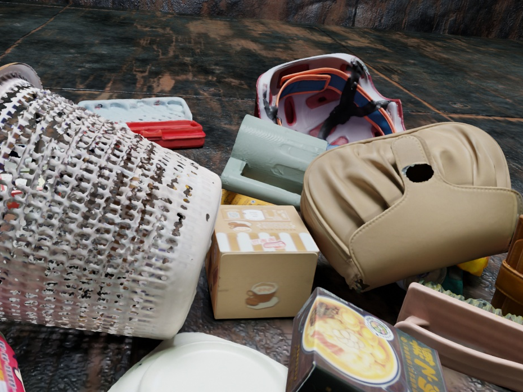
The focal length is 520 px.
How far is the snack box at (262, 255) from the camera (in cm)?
51.6
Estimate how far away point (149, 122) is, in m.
0.875
